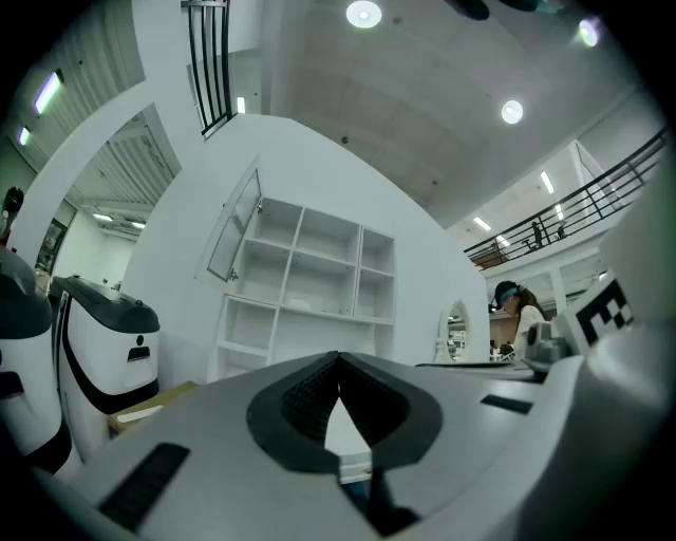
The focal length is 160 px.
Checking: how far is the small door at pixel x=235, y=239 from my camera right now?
68.1 centimetres

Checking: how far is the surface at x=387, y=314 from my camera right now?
100.9 centimetres

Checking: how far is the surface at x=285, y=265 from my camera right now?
107.3 centimetres

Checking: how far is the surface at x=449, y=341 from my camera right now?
130.7 centimetres

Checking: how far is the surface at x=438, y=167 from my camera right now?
343.1 centimetres

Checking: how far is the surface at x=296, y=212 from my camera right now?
103.6 centimetres

